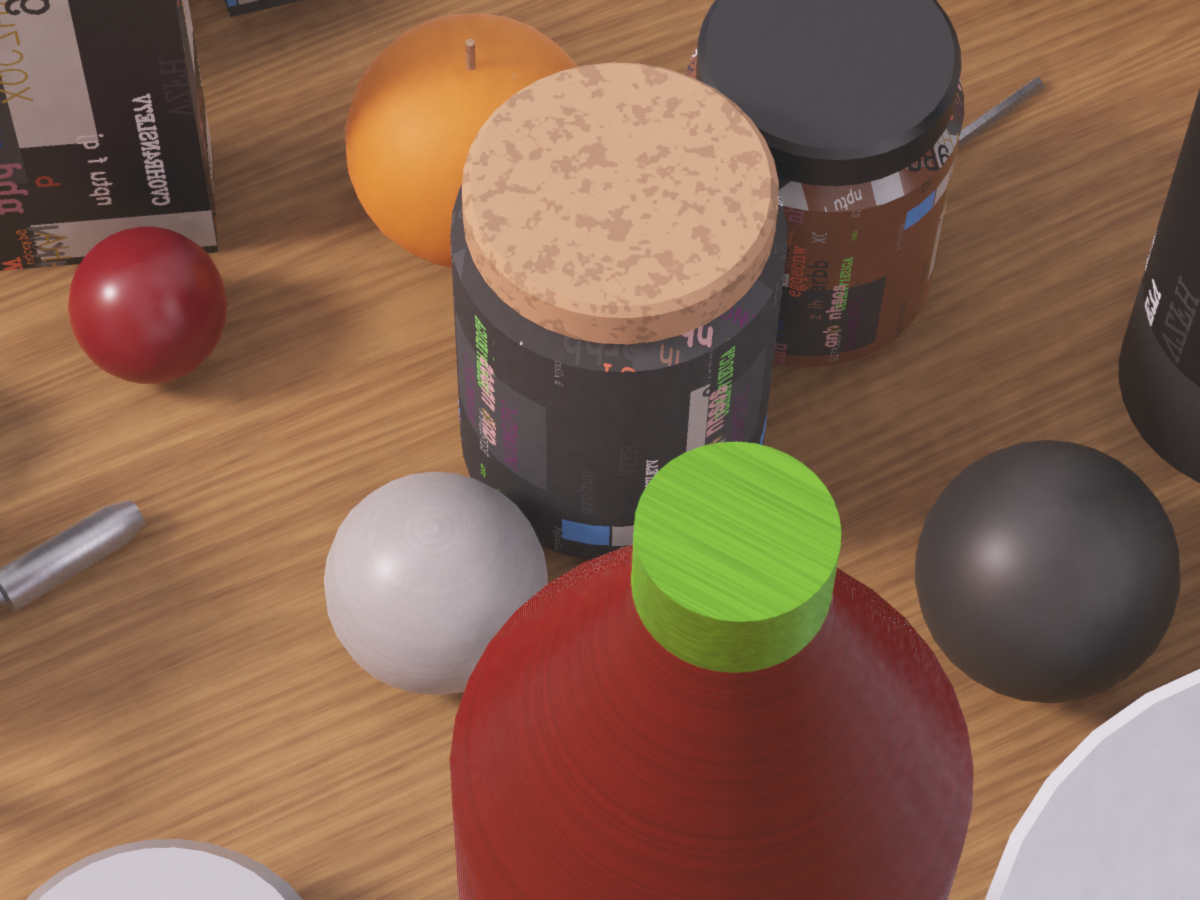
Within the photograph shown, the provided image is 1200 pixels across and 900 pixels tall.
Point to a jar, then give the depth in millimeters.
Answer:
(611, 292), 672 millimeters

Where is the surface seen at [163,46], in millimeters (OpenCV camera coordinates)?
(-112, -104, 741)

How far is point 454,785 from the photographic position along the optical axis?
1.575 ft

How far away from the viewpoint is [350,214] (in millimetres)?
829

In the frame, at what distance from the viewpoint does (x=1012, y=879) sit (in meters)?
0.658

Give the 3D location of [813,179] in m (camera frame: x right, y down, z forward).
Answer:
(0.054, -0.068, 0.729)

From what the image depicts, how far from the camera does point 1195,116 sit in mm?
708

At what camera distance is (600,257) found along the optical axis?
2.223ft

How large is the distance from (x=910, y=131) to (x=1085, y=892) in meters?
0.193

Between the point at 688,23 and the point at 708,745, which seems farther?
the point at 688,23

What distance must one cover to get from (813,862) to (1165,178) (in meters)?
0.436

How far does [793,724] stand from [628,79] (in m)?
0.302

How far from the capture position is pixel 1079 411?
31.39 inches

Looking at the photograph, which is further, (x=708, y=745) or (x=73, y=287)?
(x=73, y=287)

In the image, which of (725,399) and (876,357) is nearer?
(725,399)

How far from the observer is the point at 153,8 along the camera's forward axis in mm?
728

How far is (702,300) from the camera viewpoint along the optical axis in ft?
2.212

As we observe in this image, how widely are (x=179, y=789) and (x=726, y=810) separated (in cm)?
32.1
